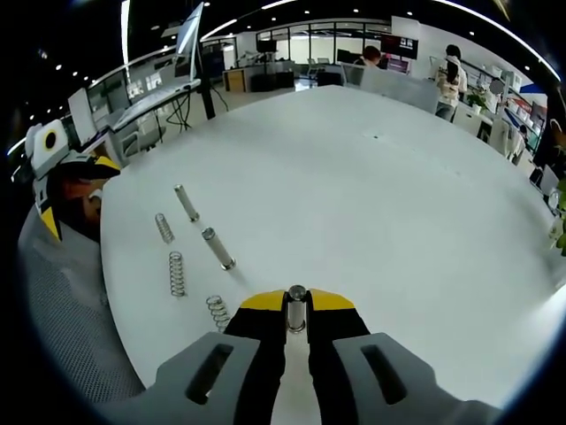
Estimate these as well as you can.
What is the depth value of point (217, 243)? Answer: Around 16cm.
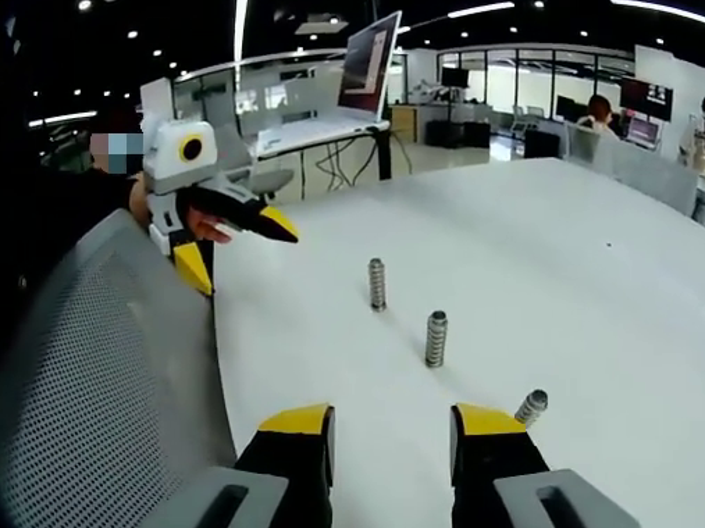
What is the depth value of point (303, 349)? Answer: Around 27cm.
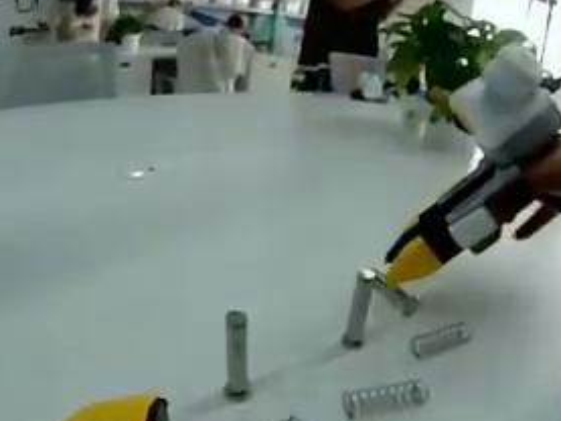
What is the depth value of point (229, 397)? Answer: Around 24cm.
